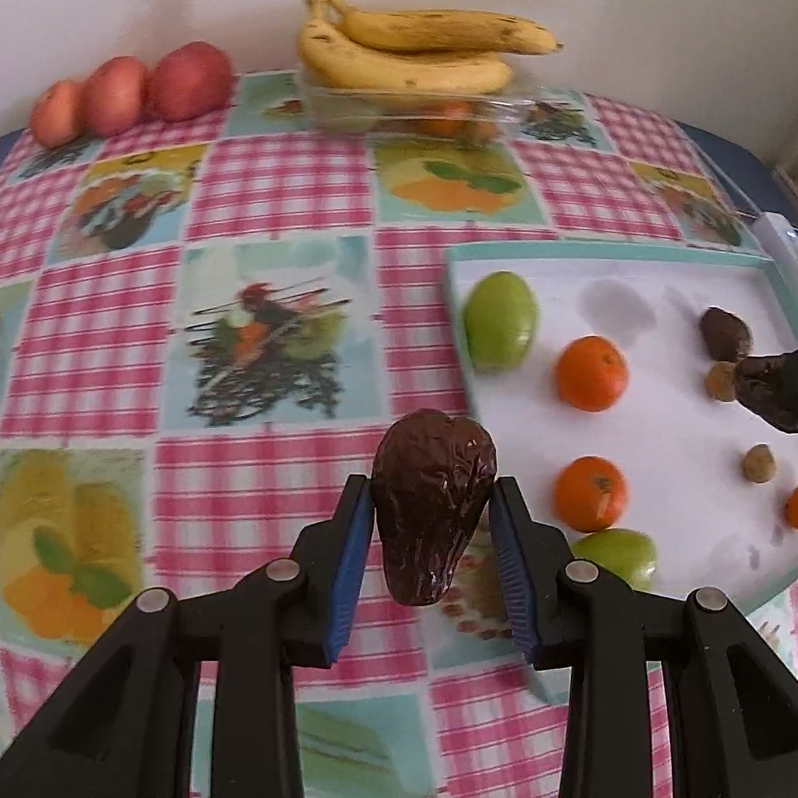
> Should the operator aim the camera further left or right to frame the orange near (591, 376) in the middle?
right
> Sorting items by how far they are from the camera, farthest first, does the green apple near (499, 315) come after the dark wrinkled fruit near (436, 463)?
no
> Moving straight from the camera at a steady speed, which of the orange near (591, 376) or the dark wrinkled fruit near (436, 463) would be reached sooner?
the dark wrinkled fruit
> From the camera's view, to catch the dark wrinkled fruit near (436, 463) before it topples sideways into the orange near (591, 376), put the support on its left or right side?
right
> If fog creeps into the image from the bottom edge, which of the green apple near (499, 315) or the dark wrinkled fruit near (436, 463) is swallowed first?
the dark wrinkled fruit
